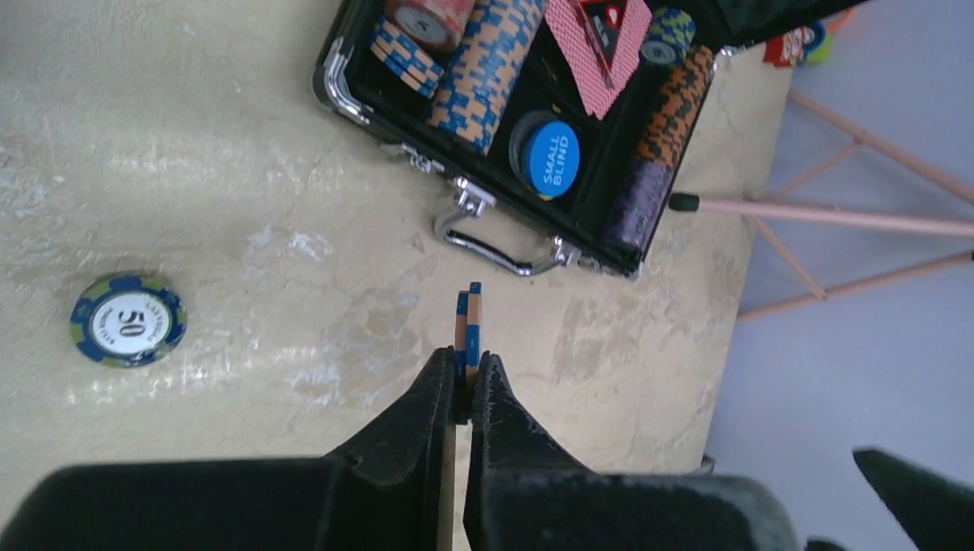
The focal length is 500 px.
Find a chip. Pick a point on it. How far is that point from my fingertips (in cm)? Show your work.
Where the fingertips would meet: pixel (467, 361), depth: about 14.8 cm
Chip: pixel (130, 312), depth: about 20.3 cm
Ahead = object depth - fingertip depth = 20.3 - 14.8 = 5.5 cm
Right of the fingertips: about -14.4 cm
Down from the fingertips: about -1.1 cm
Total distance = sqrt(ahead^2 + right^2 + down^2) = sqrt(5.5^2 + (-14.4)^2 + (-1.1)^2) = 15.5 cm
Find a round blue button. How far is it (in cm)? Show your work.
Position in the image: (553, 148)
Opposite edges: (553, 122), (553, 198)
Span in the image = 198 - 122 = 76 px
Actual span: about 5.0 cm
Depth = focal length * actual span / span in the image = 500 * 5.0 / 76 = 32.9 cm
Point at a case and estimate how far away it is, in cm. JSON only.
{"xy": [360, 91], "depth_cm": 22.0}
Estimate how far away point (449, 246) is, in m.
0.324
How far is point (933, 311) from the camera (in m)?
0.563
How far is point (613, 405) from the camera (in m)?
0.521
